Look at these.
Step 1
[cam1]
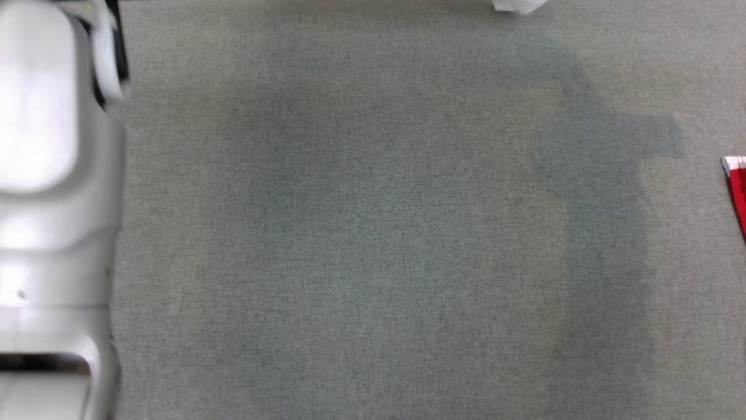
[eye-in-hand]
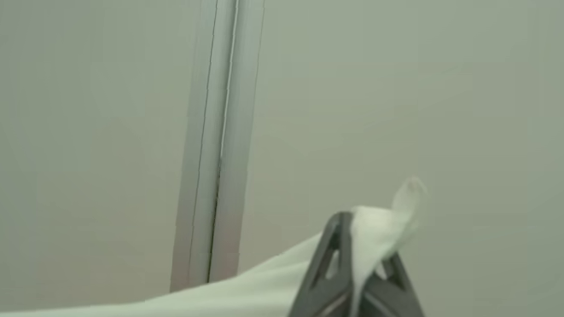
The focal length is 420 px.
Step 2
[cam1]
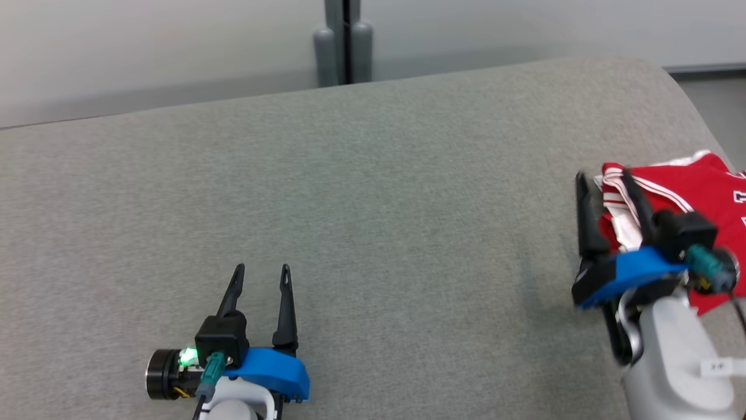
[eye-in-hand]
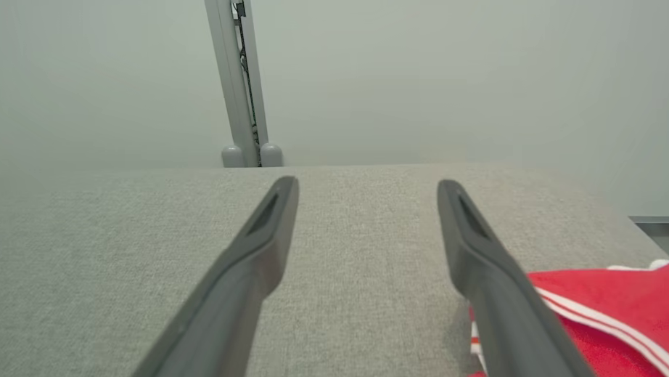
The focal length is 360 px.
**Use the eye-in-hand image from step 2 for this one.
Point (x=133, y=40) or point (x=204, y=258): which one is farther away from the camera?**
Point (x=133, y=40)

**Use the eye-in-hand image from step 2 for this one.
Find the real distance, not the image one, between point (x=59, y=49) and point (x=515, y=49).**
28.6 inches

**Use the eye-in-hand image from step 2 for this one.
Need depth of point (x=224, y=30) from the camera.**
22.2 inches

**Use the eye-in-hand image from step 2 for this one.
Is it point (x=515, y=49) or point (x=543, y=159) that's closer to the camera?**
Point (x=515, y=49)

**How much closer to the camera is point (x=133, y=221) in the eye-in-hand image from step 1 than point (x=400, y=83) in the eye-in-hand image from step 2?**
3.7 inches

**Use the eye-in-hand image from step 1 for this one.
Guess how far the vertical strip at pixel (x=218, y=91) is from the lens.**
20.0 inches

